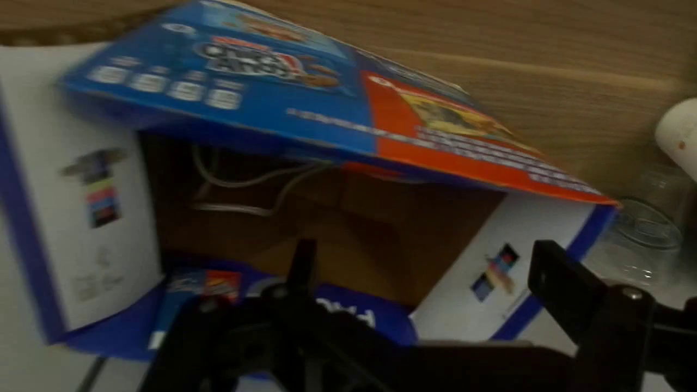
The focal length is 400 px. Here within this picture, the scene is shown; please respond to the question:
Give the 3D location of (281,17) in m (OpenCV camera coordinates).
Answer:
(-0.060, -0.157, 0.346)

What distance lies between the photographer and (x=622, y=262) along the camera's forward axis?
1.449 feet

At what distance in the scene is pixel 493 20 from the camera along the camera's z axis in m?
0.35

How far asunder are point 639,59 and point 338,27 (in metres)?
0.29

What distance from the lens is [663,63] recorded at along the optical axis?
382 millimetres

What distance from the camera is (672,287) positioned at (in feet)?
1.41

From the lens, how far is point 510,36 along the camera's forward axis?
36.3 centimetres

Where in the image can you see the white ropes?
[234, 208]

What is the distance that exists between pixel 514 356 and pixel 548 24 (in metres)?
0.36

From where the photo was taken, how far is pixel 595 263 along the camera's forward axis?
459mm

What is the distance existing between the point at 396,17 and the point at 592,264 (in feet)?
1.16

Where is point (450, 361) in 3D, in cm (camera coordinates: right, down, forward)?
(2.2, 3.6, 8.9)

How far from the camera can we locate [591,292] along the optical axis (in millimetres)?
124

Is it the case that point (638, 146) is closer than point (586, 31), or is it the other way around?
point (586, 31)

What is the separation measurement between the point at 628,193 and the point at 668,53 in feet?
0.51

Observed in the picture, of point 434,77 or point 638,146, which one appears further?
point 638,146

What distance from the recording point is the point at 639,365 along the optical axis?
81 millimetres

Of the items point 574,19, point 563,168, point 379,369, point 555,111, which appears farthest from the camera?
point 563,168
